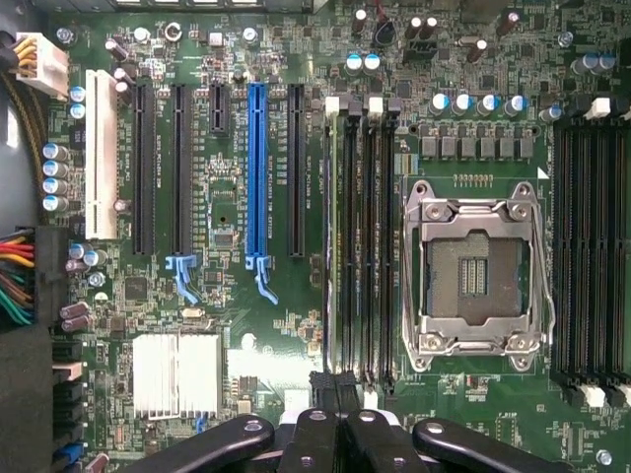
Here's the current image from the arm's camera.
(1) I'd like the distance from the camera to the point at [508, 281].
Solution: 209 millimetres.
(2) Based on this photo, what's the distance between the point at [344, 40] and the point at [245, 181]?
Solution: 94 millimetres.
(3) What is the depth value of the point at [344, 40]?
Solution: 211 millimetres.
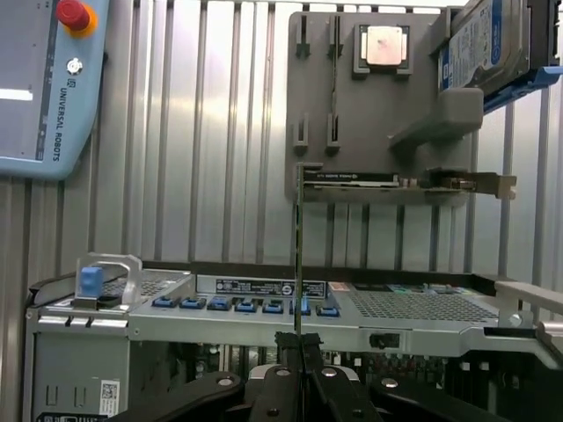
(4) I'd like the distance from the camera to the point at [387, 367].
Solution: 375 millimetres.
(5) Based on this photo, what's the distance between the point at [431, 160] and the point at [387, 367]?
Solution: 234 millimetres.
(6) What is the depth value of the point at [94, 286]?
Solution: 240 millimetres.
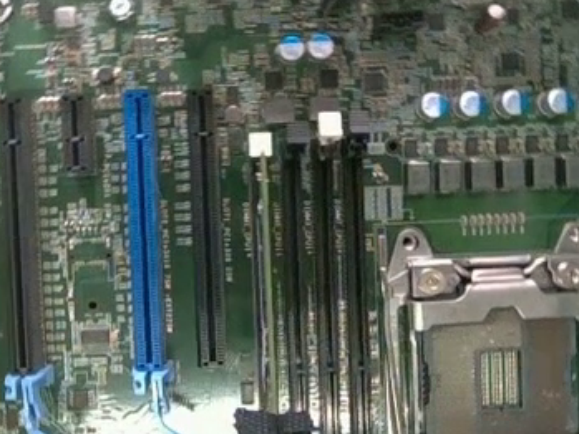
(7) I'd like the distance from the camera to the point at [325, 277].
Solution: 221 millimetres.
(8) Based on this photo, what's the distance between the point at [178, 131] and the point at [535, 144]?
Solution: 120 millimetres.
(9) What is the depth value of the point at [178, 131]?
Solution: 217 millimetres.
